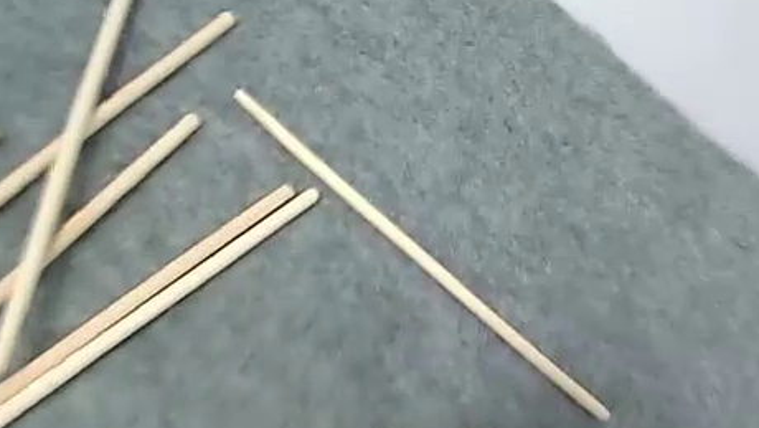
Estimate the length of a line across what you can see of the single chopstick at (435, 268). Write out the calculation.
True span ≈ 21.3 cm
Edge pixels: (234, 92), (607, 420)
Span in pixels = √((607 − 234)² + (420 − 92)²) = 497 px
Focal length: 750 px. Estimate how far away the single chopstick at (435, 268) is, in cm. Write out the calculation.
Distance from the camera = focal length × true span ÷ span in pixels = 750 × 21.3 ÷ 497 = 32.1 cm
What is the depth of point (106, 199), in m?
0.281
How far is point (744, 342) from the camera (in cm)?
37.3
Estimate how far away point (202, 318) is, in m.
0.287
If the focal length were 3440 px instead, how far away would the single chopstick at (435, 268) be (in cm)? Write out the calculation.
Distance from the camera = focal length × true span ÷ span in pixels = 3440 × 21.3 ÷ 497 = 147.4 cm
